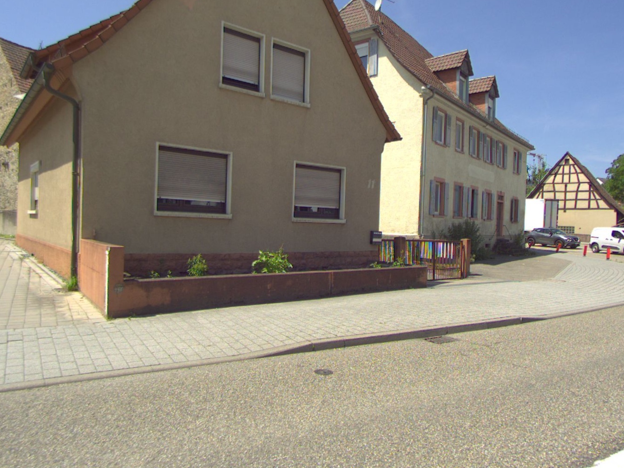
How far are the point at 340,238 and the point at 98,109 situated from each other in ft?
22.3

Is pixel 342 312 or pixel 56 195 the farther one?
pixel 56 195

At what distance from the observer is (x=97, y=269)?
6.76 m

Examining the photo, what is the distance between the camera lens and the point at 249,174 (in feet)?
34.9

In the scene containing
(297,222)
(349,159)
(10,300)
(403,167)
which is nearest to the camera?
(10,300)

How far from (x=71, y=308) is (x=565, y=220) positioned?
50282 mm

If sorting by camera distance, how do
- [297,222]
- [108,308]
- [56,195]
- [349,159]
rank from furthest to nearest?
1. [349,159]
2. [297,222]
3. [56,195]
4. [108,308]

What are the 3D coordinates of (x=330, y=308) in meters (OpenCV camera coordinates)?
(0.31, 1.22, 7.77)

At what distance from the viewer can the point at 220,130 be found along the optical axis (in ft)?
33.0

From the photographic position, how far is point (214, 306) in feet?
24.3

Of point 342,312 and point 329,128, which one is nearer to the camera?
point 342,312

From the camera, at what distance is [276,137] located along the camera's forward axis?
1106cm

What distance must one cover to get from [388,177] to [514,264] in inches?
247

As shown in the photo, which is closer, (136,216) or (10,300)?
(10,300)

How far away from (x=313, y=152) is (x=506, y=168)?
22.5 metres

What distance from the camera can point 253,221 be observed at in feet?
35.3

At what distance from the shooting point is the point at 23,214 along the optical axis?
14.2 meters

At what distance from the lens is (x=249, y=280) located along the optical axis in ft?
26.7

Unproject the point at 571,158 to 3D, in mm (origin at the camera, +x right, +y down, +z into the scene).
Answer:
(25900, -7229, 47024)

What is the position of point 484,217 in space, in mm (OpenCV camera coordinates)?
(9994, -899, 27118)

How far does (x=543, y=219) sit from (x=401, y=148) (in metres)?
28.2

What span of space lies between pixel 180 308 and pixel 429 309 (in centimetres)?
428

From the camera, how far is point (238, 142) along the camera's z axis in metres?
10.4
